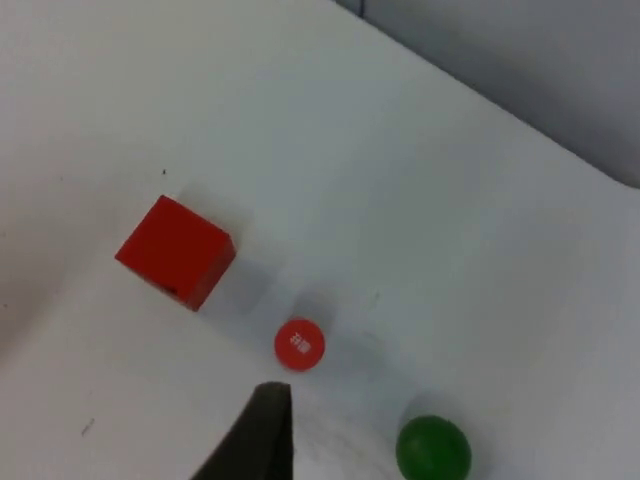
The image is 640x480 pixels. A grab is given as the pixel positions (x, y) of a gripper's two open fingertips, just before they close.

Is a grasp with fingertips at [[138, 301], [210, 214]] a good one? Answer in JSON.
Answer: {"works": true}

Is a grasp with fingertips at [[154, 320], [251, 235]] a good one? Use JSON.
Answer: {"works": true}

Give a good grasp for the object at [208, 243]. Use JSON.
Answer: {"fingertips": [[137, 314], [231, 214]]}

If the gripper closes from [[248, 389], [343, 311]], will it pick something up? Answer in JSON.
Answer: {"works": true}

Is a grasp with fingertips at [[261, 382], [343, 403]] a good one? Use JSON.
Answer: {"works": false, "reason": "slips"}

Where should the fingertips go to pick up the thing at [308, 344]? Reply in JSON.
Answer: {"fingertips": [[258, 340], [338, 361]]}

